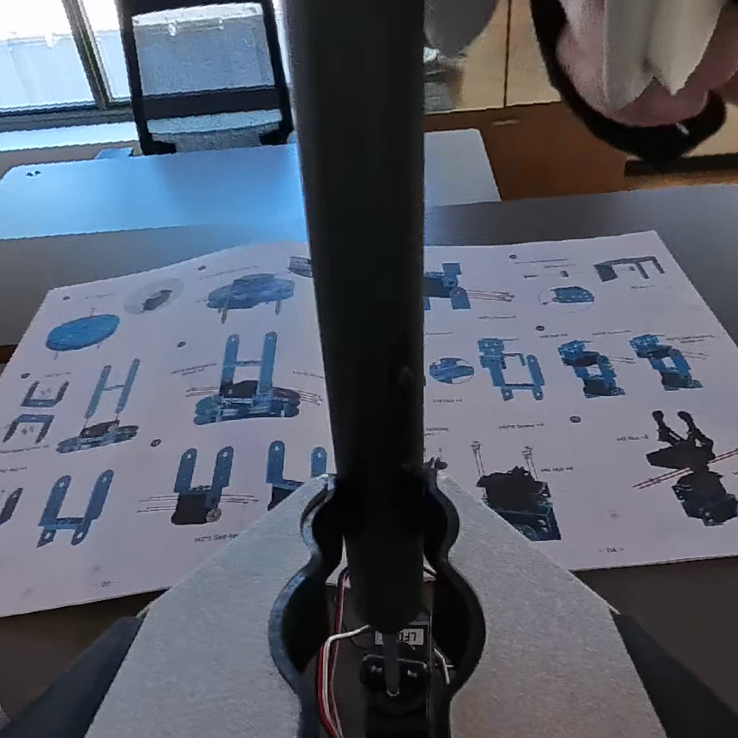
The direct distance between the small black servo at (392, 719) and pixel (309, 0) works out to one hundred sixty-five millimetres.
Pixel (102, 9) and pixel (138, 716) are three thousand seven hundred twenty-eight millimetres apart.
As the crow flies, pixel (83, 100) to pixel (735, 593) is three thousand seven hundred fifty-five millimetres.
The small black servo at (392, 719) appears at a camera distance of one hundred seventy-seven millimetres.
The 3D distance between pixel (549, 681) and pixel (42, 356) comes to four hundred twenty-three millimetres.
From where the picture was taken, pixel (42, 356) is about four hundred thirty-seven millimetres away.
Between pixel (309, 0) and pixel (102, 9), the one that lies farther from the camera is pixel (102, 9).
